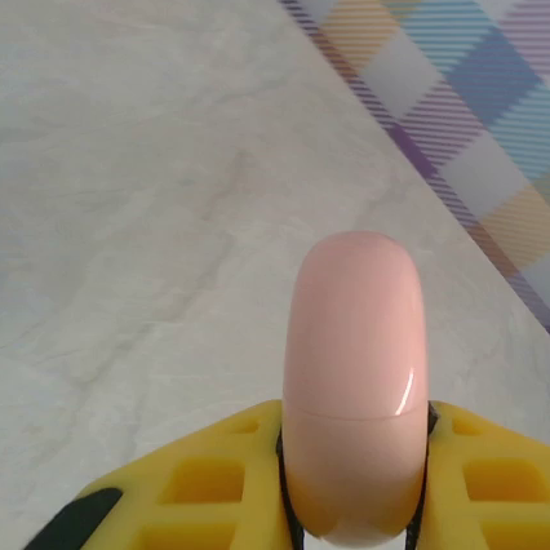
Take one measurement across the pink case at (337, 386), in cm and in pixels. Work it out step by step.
Actual size ≈ 1.9 cm
Edges: (284, 385), (429, 390)
Size in the image = √((429 - 284)² + (390 - 385)²) = 145 px
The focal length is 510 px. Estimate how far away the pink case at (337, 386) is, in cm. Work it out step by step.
Depth = focal length · actual size / size in the image = 510 · 1.9 / 145 = 6.7 cm
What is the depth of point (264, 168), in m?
0.452
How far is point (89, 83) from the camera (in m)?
0.377
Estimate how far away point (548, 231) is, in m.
0.657
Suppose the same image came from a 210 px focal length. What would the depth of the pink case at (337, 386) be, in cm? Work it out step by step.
Depth = focal length · actual size / size in the image = 210 · 1.9 / 145 = 2.8 cm
